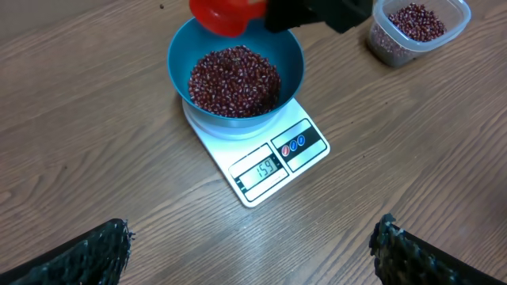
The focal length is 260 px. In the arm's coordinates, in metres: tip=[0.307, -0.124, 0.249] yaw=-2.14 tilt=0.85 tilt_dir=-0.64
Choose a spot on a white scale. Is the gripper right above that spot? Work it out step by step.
White scale: at (263, 153)
Where the gripper would land: (235, 245)
Offset right in the image ≈ 0.034 m
Offset up in the image ≈ 0.118 m
Image right, in the arm's axes = (cos(yaw), sin(yaw)) = (cos(-2.14), sin(-2.14)) = (-0.539, -0.842)
Image up, in the arm's axes = (-sin(yaw), cos(yaw)) = (0.842, -0.539)
Move = offset right · image right + offset up · image up = 0.034 · (-0.539, -0.842) + 0.118 · (0.842, -0.539) = (0.081, -0.092) m
Goal = tip + move = (0.307, -0.124) + (0.081, -0.092) = (0.388, -0.216) m
Distance to move = √(0.081² + (-0.092)²) = 0.123 m
Lined up (within 0.02 m)? 0.123 ≥ 0.02, so no
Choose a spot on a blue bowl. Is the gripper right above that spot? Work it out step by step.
Blue bowl: at (196, 42)
Where the gripper would land: (235, 245)
Offset right in the image ≈ -0.065 m
Offset up in the image ≈ 0.253 m
Image right, in the arm's axes = (cos(yaw), sin(yaw)) = (cos(-2.14), sin(-2.14)) = (-0.539, -0.842)
Image up, in the arm's axes = (-sin(yaw), cos(yaw)) = (0.842, -0.539)
Move = offset right · image right + offset up · image up = -0.065 · (-0.539, -0.842) + 0.253 · (0.842, -0.539) = (0.248, -0.082) m
Goal = tip + move = (0.307, -0.124) + (0.248, -0.082) = (0.555, -0.206) m
Distance to move = √(0.248² + (-0.082)²) = 0.261 m
Lined up (within 0.02 m)? 0.261 ≥ 0.02, so no
